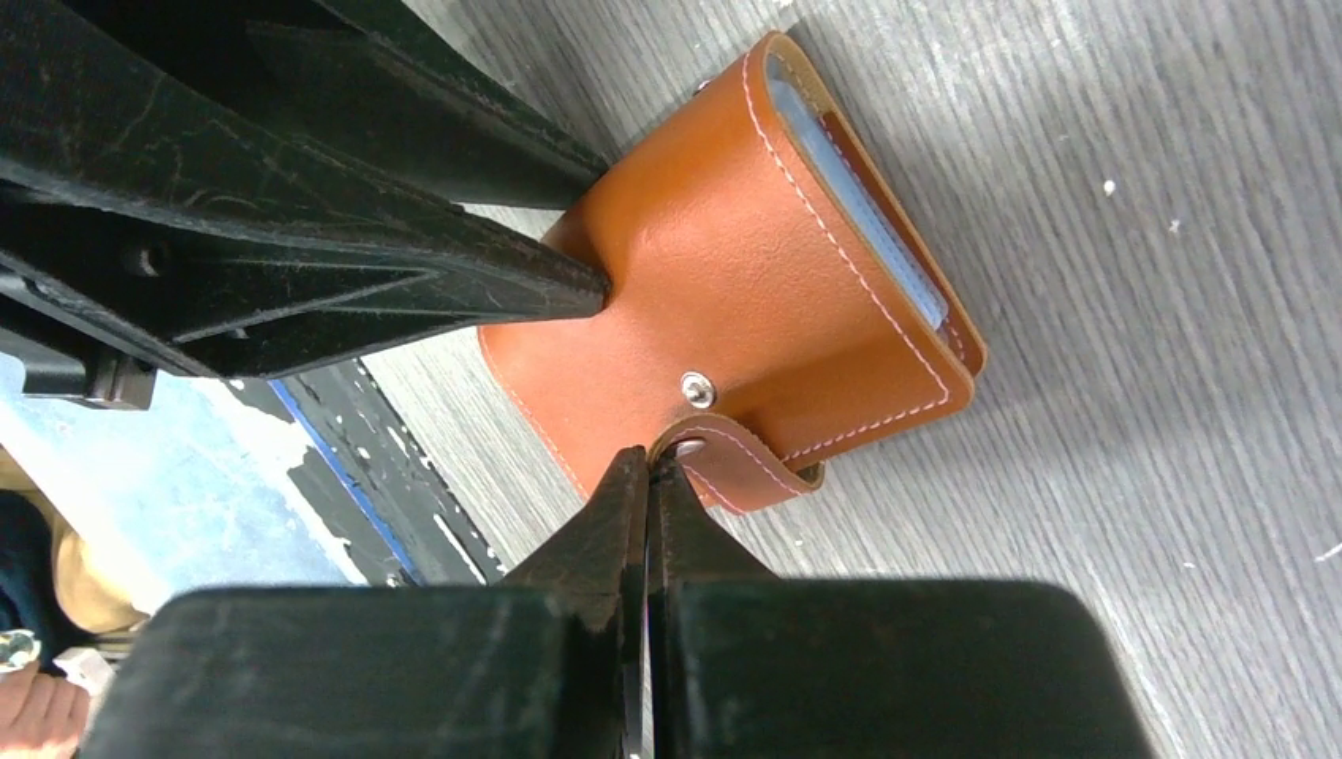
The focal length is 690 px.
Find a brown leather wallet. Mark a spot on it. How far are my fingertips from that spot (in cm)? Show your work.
Where the fingertips would meet: at (648, 471), depth: about 14.9 cm
Brown leather wallet: at (780, 343), depth: about 12.7 cm
Forward = object depth - fingertip depth = 12.7 - 14.9 = -2.2 cm
Right of the fingertips: about 2.5 cm
Down from the fingertips: about -2.6 cm
Total distance = sqrt(forward^2 + right^2 + down^2) = sqrt((-2.2)^2 + 2.5^2 + (-2.6)^2) = 4.2 cm
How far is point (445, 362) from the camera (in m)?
0.224
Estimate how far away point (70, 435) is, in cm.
47.1
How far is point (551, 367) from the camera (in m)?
0.165
